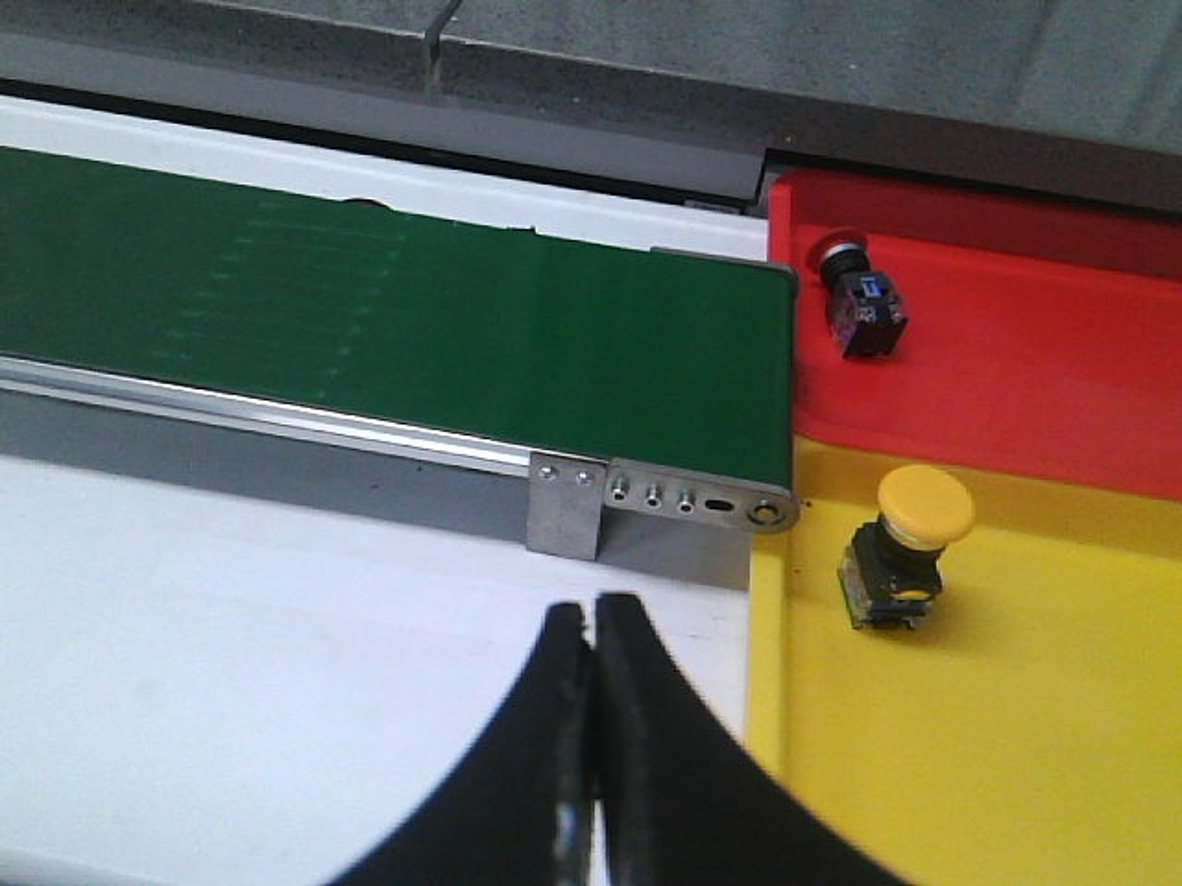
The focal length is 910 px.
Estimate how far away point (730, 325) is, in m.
0.444
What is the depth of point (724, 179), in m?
0.628
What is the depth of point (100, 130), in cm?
65.6
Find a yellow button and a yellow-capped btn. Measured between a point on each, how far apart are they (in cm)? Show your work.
Yellow button: pixel (926, 502), depth ≈ 36.1 cm
Yellow-capped btn: pixel (889, 573), depth ≈ 38.2 cm
Gap across the image ≈ 3.2 cm
Depth gap = 38.2 - 36.1 = 2.1 cm
Distance = sqrt(gap across the image^2 + depth gap^2) = sqrt(3.2^2 + 2.1^2) = 3.8 cm
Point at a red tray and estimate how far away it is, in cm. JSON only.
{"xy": [1037, 360], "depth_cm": 54.0}
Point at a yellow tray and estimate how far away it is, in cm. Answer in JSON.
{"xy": [994, 742], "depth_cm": 37.5}
